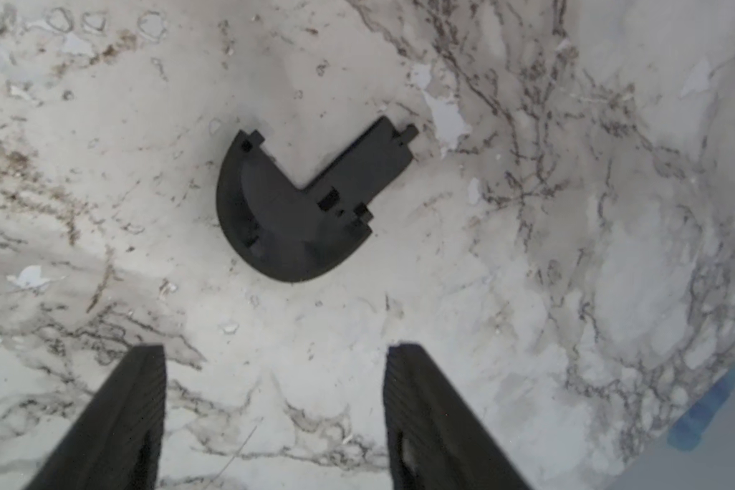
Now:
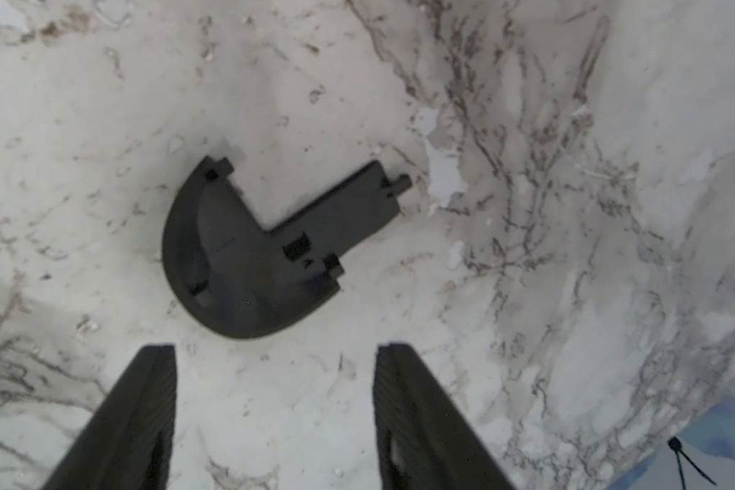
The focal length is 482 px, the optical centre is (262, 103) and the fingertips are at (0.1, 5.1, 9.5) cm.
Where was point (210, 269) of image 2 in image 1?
[259, 227]
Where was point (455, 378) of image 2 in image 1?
[498, 309]
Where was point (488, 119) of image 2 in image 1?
[477, 66]
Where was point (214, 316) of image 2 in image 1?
[271, 268]
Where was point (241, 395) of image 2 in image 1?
[304, 340]
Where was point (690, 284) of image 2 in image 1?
[719, 193]
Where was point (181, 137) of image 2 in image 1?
[218, 120]
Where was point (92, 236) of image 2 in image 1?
[161, 210]
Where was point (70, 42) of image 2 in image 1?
[125, 58]
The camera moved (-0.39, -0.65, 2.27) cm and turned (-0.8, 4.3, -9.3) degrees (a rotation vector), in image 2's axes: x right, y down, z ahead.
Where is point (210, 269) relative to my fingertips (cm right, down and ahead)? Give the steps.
In image 1: (259, 227)
Lens distortion: small
Without the rotation = (259, 227) rotated by (0.8, -4.3, 9.3) degrees = (203, 215)
Shift in y = 215 - 269 = -54 px
Pixels from centre = 215 - 103 = 112 px
Depth = (focal length * move down - pixels from centre * move ahead) / shift = (482 * (-0.65) - 112 * 2.27) / (-54) = (-313.3 - 254.24) / (-54) = -567.54 / (-54) = 10.5 cm
Right of the camera ≈ -1.1 cm
Down from the camera ≈ 3.4 cm
From the fingertips = (right, down, depth) - fingertips = (-1.1, 3.4, 10.5) - (0.1, 5.1, 9.5) = (-1.2, -1.7, 1.0) cm
Between the fingers? no
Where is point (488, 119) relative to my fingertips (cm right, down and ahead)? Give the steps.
In image 1: (477, 66)
Lens distortion: small
Without the rotation = (477, 66) rotated by (0.8, -4.3, 9.3) degrees = (439, 92)
Shift in x = 439 - 488 = -49 px
Pixels from centre = 439 - 262 = 177 px
Depth = (focal length * move right - pixels from centre * move ahead) / shift = (482 * (-0.39) - 177 * 2.27) / (-49) = (-187.98 - 401.79) / (-49) = -589.77 / (-49) = 12.0 cm
Right of the camera = (x - centre x) * depth / focal length = (488 - 262) * 12.0 / 482 = 5.6 cm
Down from the camera = (y - centre y) * depth / focal length = (119 - 103) * 12.0 / 482 = 0.4 cm
From the fingertips = (right, down, depth) - fingertips = (5.6, 0.4, 12.0) - (0.1, 5.1, 9.5) = (5.5, -4.7, 2.5) cm
Between the fingers? no
